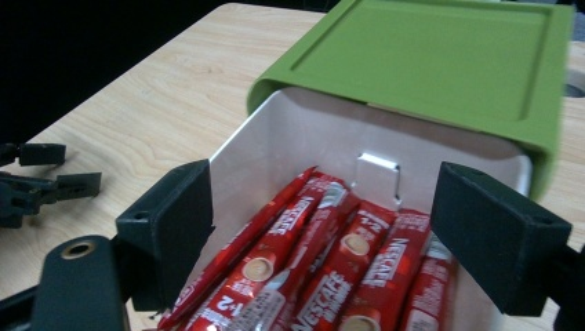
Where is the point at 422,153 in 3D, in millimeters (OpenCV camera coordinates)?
(71, -6, 162)

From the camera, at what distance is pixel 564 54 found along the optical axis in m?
0.144

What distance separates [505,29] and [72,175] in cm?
35.9

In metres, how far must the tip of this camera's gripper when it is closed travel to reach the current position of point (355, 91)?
0.061

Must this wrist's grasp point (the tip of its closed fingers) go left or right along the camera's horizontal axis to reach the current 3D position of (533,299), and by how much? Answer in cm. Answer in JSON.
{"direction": "right", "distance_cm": 4.6}

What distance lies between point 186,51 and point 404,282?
46.7 centimetres

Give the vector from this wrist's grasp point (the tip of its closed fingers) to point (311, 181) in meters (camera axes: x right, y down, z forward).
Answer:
(0.005, 0.005, 0.110)

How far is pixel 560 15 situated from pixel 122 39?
3.277 ft

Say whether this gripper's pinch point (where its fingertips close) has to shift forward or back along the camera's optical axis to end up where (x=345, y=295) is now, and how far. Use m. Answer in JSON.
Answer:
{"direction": "forward", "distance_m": 0.037}

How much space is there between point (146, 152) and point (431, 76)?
11.97 inches

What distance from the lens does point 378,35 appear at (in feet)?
0.622

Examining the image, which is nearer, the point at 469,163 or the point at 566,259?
the point at 566,259

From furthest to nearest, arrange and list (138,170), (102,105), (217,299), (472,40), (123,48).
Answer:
(123,48), (102,105), (138,170), (472,40), (217,299)

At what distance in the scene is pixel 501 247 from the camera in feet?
0.232

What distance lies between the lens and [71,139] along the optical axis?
38.0 cm

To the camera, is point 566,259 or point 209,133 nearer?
point 566,259

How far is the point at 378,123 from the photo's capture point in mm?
163

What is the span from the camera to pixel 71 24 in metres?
0.744

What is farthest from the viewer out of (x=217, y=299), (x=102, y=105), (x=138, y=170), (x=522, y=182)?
(x=102, y=105)

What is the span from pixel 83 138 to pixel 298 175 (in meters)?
0.315

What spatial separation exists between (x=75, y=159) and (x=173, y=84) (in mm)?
155

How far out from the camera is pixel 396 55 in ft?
0.561

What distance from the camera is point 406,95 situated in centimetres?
14.7

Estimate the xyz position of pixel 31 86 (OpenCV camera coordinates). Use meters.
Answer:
(-0.595, -0.180, 0.679)

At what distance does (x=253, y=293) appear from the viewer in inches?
5.86

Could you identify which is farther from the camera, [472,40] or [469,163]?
[472,40]

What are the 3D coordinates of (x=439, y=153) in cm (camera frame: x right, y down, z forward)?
(7.7, -0.6, 15.6)
